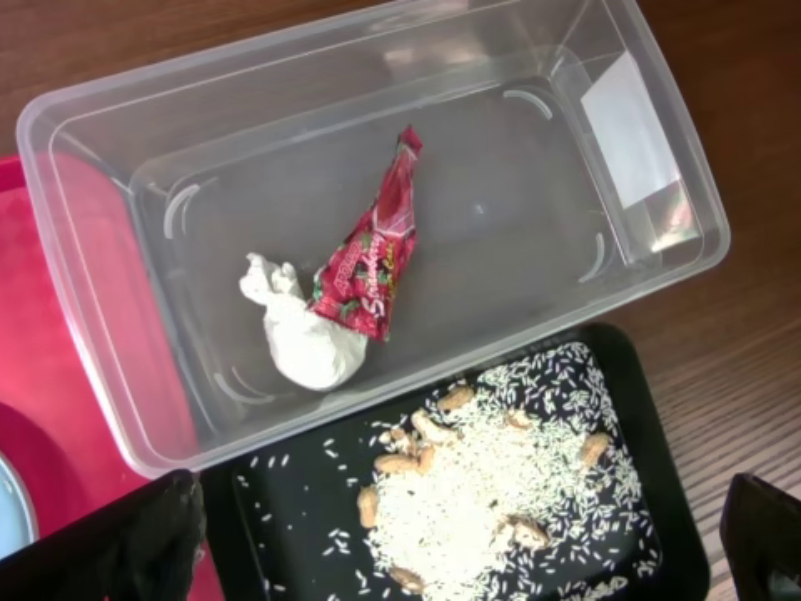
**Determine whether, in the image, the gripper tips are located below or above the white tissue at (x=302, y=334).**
Below

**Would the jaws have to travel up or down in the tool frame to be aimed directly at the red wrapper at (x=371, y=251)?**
Down

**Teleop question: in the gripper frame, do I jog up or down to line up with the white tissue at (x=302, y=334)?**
Down

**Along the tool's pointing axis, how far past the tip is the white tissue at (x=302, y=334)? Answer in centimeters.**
19.5 cm

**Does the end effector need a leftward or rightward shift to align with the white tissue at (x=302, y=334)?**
Left

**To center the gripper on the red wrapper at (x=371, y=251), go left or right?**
Left

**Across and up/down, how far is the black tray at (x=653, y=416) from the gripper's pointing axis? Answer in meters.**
Right: 0.116 m, then down: 0.135 m

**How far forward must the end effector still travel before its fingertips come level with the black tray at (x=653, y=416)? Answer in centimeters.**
20.4 cm

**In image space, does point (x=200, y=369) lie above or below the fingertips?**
Above

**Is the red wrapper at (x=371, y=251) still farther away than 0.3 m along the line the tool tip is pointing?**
No

